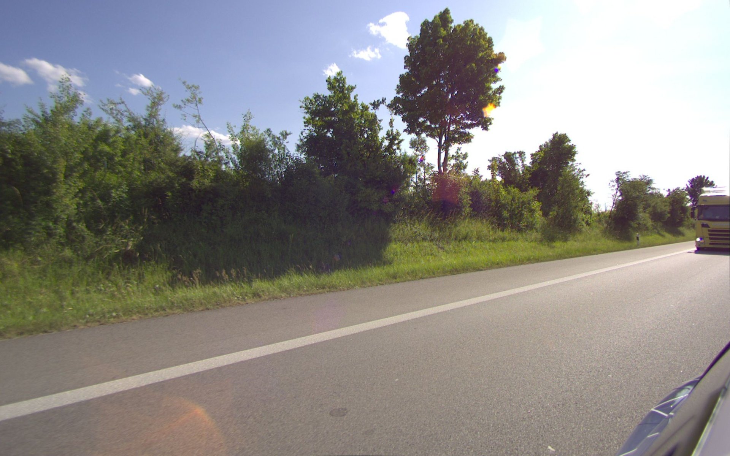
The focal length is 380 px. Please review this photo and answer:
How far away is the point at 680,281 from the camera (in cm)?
999

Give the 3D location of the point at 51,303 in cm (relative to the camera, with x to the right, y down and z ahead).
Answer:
(-574, 142, 703)

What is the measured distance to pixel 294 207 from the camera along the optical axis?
43.4 feet

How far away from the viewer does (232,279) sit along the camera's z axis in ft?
29.8

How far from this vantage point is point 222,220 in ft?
37.9

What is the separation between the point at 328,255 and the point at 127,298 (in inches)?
232

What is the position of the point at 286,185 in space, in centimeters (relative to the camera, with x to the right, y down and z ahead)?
(-270, -135, 1380)

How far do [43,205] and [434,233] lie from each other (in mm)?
13633

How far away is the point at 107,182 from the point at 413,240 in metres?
10.9

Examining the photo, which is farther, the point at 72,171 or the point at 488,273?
the point at 488,273

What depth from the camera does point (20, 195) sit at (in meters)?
8.65

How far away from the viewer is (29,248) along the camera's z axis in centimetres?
828

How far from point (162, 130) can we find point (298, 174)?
517cm

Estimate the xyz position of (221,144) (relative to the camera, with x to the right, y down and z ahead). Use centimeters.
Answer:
(-451, -249, 1233)

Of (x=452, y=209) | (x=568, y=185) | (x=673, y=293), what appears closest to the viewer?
(x=673, y=293)

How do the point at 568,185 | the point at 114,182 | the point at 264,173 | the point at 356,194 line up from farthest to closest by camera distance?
1. the point at 568,185
2. the point at 356,194
3. the point at 264,173
4. the point at 114,182

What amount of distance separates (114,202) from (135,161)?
148cm

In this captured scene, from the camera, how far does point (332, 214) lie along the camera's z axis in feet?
45.3

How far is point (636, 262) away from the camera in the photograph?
15.1m

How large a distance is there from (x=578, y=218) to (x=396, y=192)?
21.1 m

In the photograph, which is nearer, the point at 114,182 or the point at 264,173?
the point at 114,182

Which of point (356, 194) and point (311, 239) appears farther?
point (356, 194)

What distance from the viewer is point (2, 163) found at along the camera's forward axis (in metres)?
8.84
